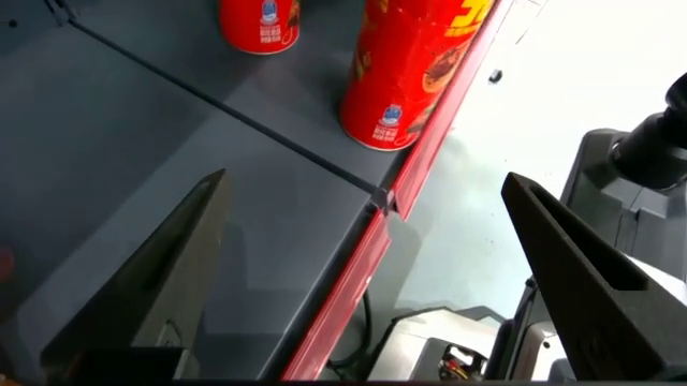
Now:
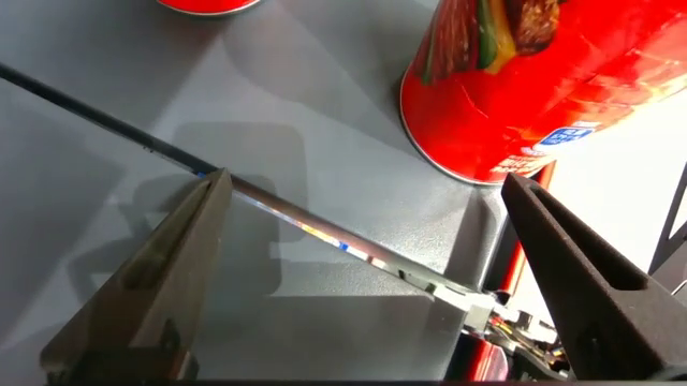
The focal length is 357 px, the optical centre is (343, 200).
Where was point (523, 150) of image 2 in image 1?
[385, 126]
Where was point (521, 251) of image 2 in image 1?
[391, 182]
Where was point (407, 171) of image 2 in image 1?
[337, 141]
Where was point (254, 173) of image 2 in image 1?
[261, 134]
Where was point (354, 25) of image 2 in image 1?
[318, 75]
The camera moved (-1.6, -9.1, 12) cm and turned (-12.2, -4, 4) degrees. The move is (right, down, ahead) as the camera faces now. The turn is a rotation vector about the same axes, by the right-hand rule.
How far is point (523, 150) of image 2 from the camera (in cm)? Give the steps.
Match in image 1: (385, 126)
Lens distortion: small
With the camera's turn undone = (385, 126) rotated by (12.2, 4, -4) degrees = (406, 36)
Shift in x = 406 − 523 = -117 px
Pixels from centre = 406 − 343 = 63 px
Depth = (focal length × move right − pixels from centre × move ahead) / shift = (357 × (-1.6) − 63 × 12) / (-117) = (-571.2 − 756) / (-117) = -1327.2 / (-117) = 11.3 cm
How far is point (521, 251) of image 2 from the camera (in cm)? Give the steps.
Match in image 1: (391, 182)
Lens distortion: small
With the camera's turn undone = (391, 182) rotated by (12.2, 4, -4) degrees = (415, 99)
Shift in y = 99 − 251 = -152 px
Pixels from centre = 99 − 200 = -101 px
Depth = (focal length × move down − pixels from centre × move ahead) / shift = (357 × (-9.1) − (-101) × 12) / (-152) = (-3248.7 − (-1212)) / (-152) = -2036.7 / (-152) = 13.4 cm
